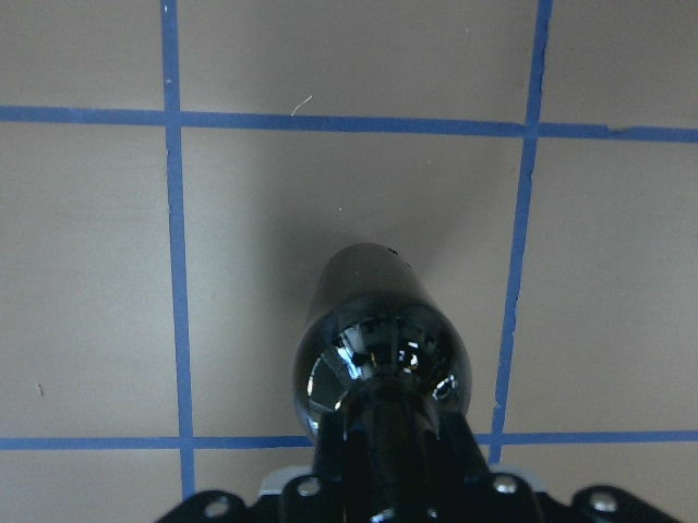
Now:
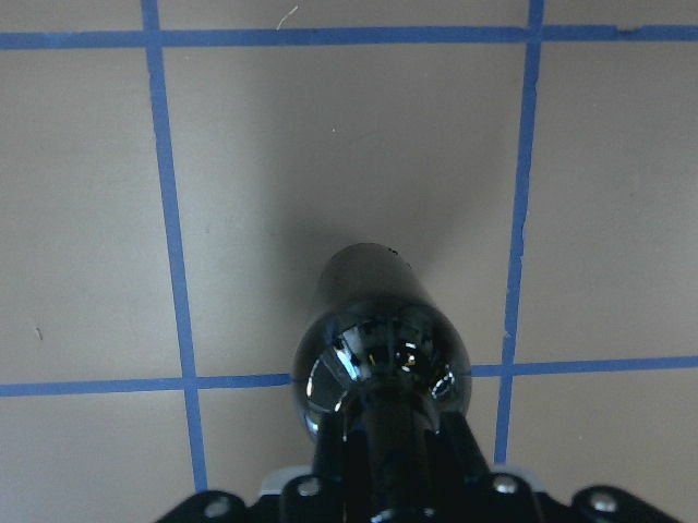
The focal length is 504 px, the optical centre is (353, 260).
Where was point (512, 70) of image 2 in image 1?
[509, 161]
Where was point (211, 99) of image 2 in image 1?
[224, 176]
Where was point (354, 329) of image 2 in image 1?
moved
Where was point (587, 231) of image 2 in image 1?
[575, 311]
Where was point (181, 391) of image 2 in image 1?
[177, 450]
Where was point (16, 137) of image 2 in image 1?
[33, 203]
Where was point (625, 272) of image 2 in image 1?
[610, 351]
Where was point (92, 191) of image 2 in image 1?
[103, 256]
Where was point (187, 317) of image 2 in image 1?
[187, 379]
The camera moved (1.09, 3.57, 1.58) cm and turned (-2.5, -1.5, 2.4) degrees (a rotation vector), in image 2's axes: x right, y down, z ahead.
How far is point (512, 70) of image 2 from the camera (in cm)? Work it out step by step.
Same point in image 1: (509, 161)
Lens distortion: small
Without the rotation = (509, 161) rotated by (2.5, 1.5, -2.4) degrees = (520, 130)
Disparity in y = 130 - 70 = 60 px
Pixels from centre = 130 - 260 = -130 px
Depth = (focal length × move down - pixels from centre × move ahead) / disparity = (504 × 3.57 - (-130) × 1.58) / 60 = (1799.28 - (-205.4)) / 60 = 2004.68 / 60 = 33.4 cm
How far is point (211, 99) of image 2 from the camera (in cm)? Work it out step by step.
Same point in image 1: (224, 176)
Lens distortion: small
Without the rotation = (224, 176) rotated by (2.5, 1.5, -2.4) degrees = (233, 159)
Disparity in y = 159 - 99 = 60 px
Pixels from centre = 159 - 260 = -101 px
Depth = (focal length × move down - pixels from centre × move ahead) / disparity = (504 × 3.57 - (-101) × 1.58) / 60 = (1799.28 - (-159.58)) / 60 = 1958.86 / 60 = 32.6 cm
